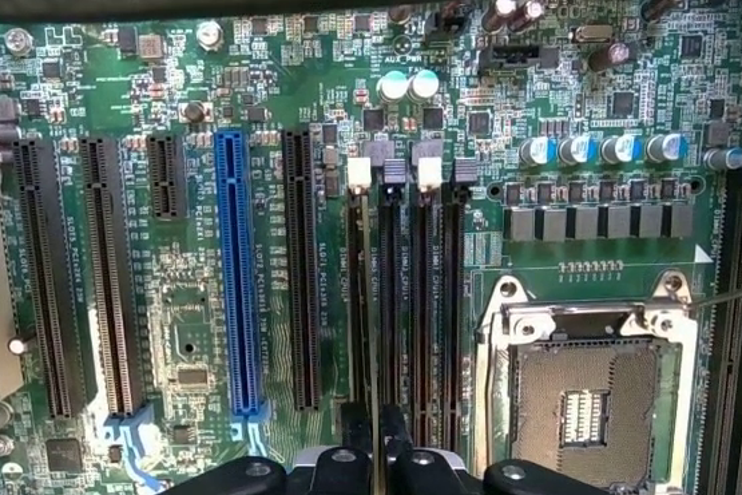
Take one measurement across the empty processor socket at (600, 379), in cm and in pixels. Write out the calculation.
Actual size: about 7.7 cm
Edge pixels: (475, 379), (691, 379)
Size in the image = 691 - 475 = 216 px
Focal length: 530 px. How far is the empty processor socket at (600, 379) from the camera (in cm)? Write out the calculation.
Distance = focal length * actual size / size in the image = 530 * 7.7 / 216 = 18.9 cm
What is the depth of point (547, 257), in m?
0.174
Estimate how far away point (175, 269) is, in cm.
17.4
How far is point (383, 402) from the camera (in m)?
0.179
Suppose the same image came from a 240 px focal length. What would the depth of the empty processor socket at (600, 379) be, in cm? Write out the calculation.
Distance = focal length * actual size / size in the image = 240 * 7.7 / 216 = 8.6 cm
